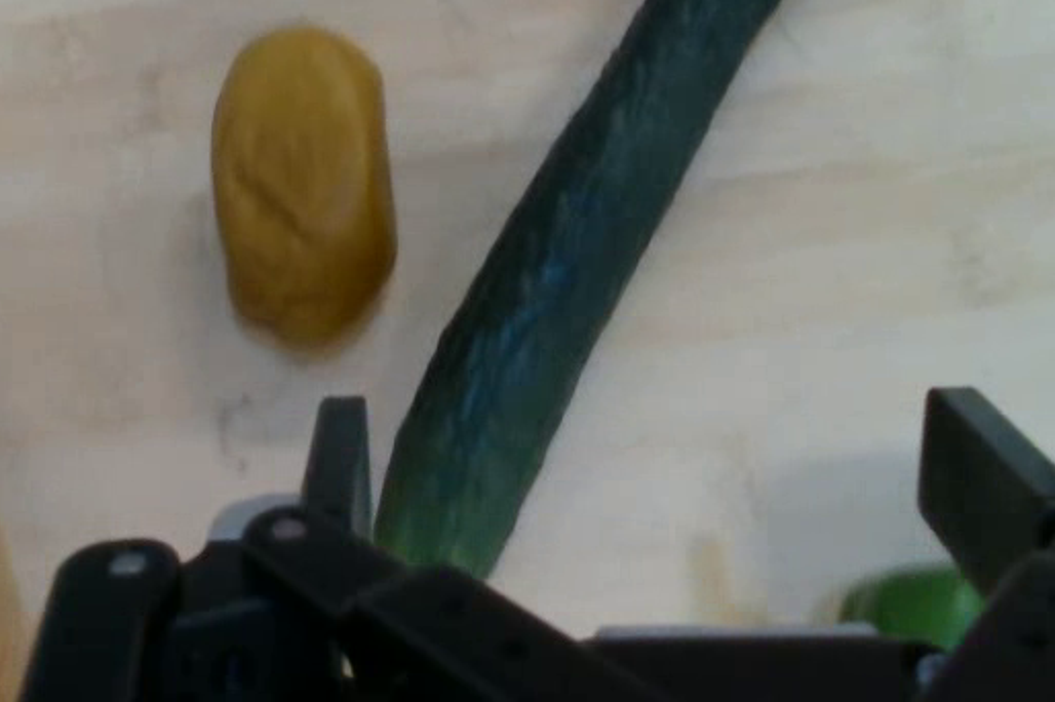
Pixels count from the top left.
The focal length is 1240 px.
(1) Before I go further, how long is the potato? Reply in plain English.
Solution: In the real world, the longest dimension of the potato is about 9.2 centimetres.
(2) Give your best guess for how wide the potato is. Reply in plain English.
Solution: In reality, the potato is 4.9 centimetres wide.
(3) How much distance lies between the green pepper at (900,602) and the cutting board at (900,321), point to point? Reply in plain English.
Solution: In the real scene, the green pepper and the cutting board are separated by 9.5 centimetres, point to point.
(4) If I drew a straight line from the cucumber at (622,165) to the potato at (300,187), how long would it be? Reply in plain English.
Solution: The Euclidean distance from the cucumber to the potato measures 8.8 centimetres.
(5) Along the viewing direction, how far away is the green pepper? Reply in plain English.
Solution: The green pepper has a depth from the camera of 28.4 centimetres.
